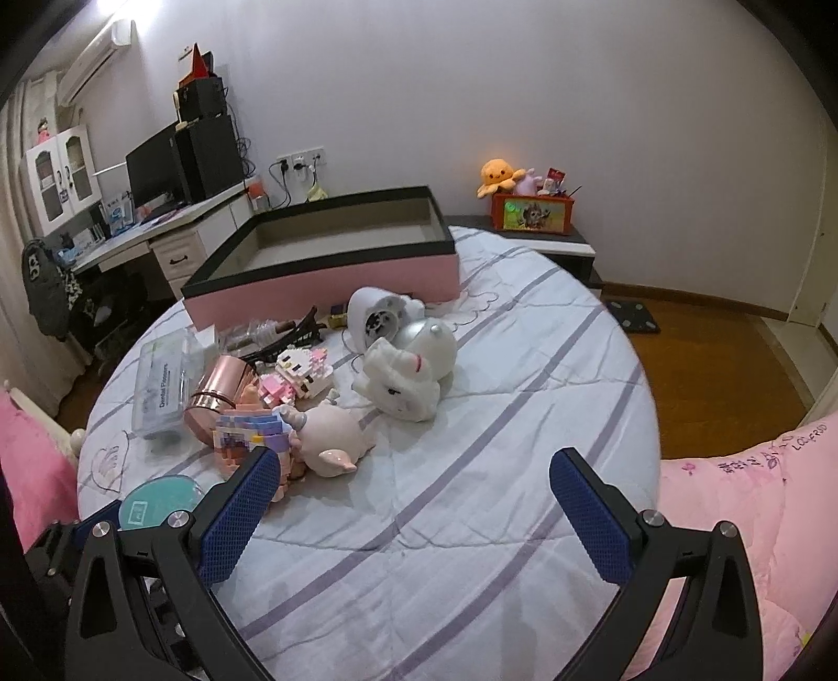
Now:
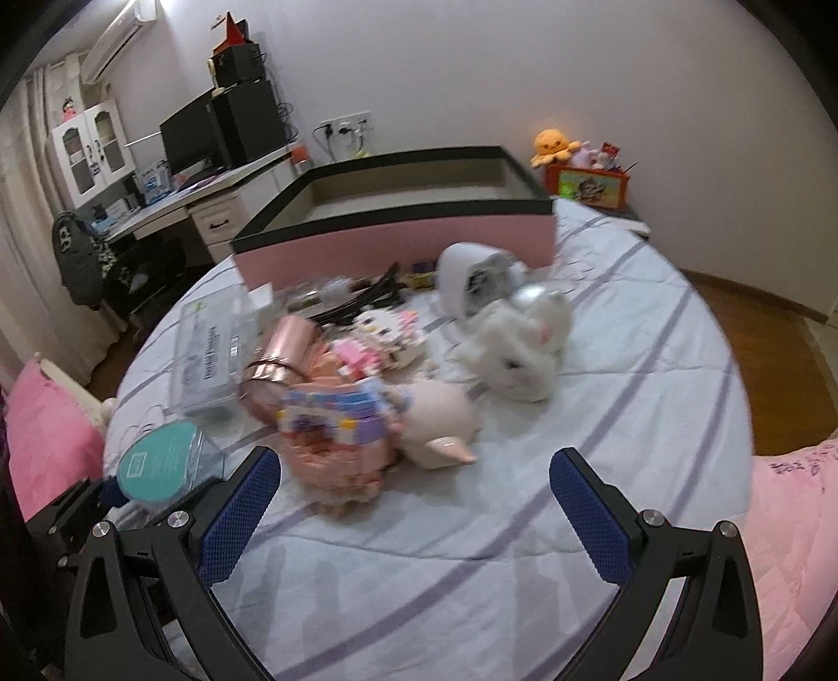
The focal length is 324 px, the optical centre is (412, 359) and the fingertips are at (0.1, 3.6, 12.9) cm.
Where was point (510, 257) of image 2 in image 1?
[404, 298]
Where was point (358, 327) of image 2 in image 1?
[279, 364]
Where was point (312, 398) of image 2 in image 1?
[233, 420]
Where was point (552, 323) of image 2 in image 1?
[431, 354]
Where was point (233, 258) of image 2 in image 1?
[184, 302]
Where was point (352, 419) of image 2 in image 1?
[261, 435]
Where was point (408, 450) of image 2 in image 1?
[307, 461]
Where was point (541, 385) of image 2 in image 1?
[420, 408]
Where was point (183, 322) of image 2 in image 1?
[142, 360]
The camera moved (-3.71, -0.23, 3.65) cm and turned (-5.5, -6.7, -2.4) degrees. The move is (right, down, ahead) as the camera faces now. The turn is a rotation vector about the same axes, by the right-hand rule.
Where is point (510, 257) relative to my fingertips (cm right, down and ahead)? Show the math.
In image 1: (404, 298)
Lens distortion: too large to triangulate
Depth by eye ≈ 17.8 cm
Right of the camera ≈ 5.8 cm
Down from the camera ≈ -6.0 cm
From the fingertips = (right, down, depth) - fingertips = (5.8, -6.0, 17.8) - (0.1, 3.6, 12.9) = (5.7, -9.6, 4.9) cm
Between the fingers? no
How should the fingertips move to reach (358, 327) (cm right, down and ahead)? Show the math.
In image 1: (279, 364)
Lens distortion: too large to triangulate
Depth by eye ≈ 19.1 cm
Right of the camera = (x - centre x) · depth / focal length = (358 - 412) · 19.1 / 324 = -3.2 cm
Down from the camera = (y - centre y) · depth / focal length = (327 - 359) · 19.1 / 324 = -1.9 cm
From the fingertips = (right, down, depth) - fingertips = (-3.2, -1.9, 19.1) - (0.1, 3.6, 12.9) = (-3.3, -5.5, 6.2) cm
Between the fingers? no
